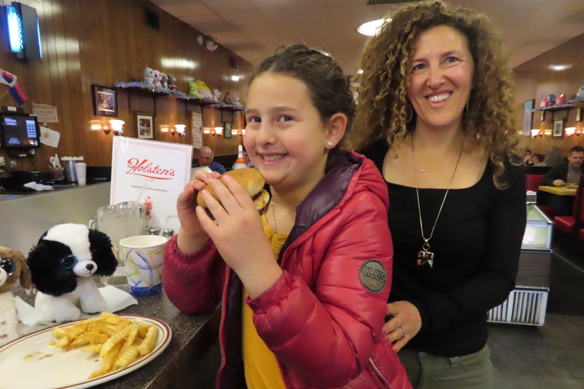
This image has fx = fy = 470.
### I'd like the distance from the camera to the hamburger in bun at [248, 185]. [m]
Roughly 0.766 meters from the viewpoint.

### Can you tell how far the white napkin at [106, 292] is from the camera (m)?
0.909 meters or so.

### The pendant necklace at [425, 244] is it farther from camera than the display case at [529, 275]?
No

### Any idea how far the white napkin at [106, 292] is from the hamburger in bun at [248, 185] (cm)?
roughly 37.9 centimeters

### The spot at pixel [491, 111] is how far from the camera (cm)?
Its depth is about 101.6 centimeters.

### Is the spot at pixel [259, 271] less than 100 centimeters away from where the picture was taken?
Yes

